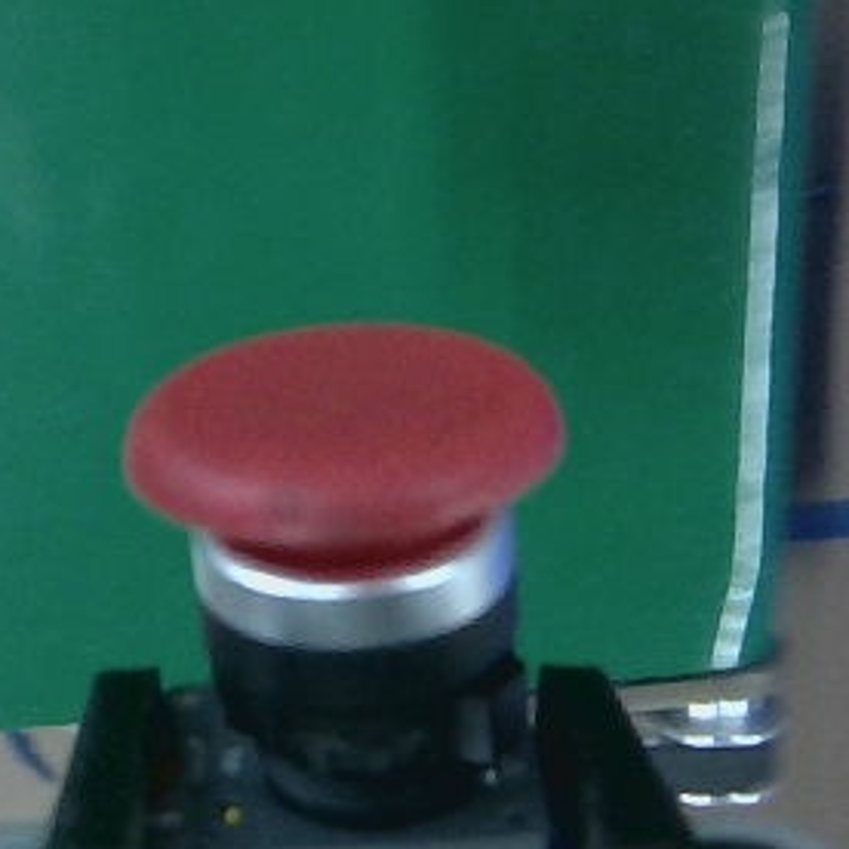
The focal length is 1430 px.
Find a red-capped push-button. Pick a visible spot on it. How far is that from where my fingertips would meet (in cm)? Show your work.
Where the fingertips would meet: pixel (345, 752), depth ≈ 16.0 cm
Red-capped push-button: pixel (346, 450), depth ≈ 13.2 cm
Forward = object depth - fingertip depth = 13.2 - 16.0 = -2.8 cm
Right of the fingertips ≈ -0.2 cm
Down from the fingertips ≈ -3.8 cm
Straight-line distance = √(forward² + right² + down²) = √((-2.8)² + (-0.2)² + (-3.8)²) = 4.7 cm
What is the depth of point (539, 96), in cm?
26.1
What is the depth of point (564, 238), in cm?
26.7
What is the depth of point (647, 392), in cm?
27.5
